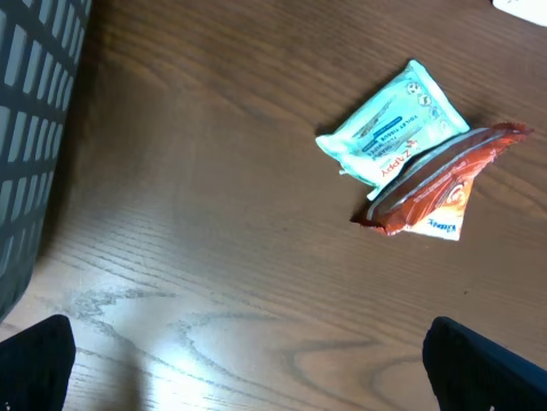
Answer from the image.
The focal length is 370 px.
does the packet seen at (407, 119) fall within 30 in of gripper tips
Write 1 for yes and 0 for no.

1

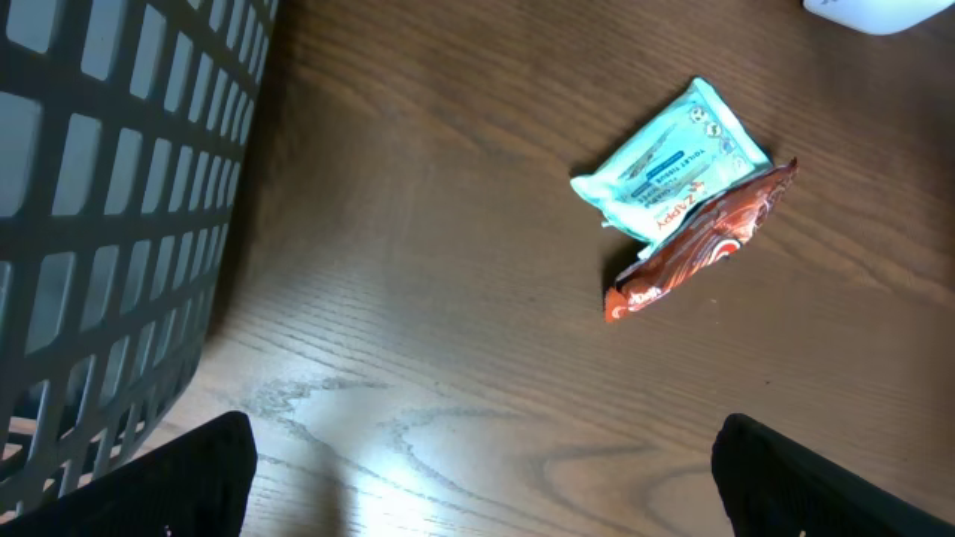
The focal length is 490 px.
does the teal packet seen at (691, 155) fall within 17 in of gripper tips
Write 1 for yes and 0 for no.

1

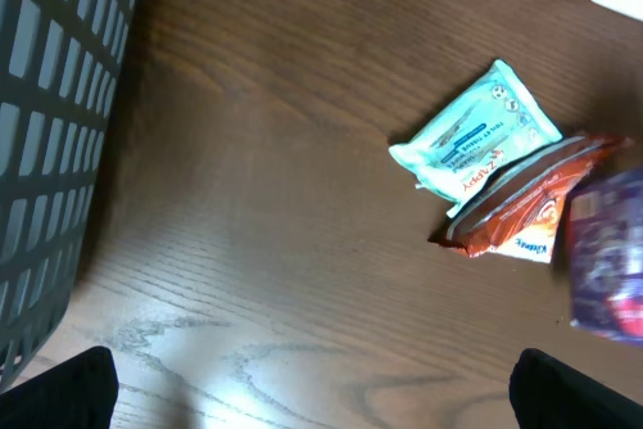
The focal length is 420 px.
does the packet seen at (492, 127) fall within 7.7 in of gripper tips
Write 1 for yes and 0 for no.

0

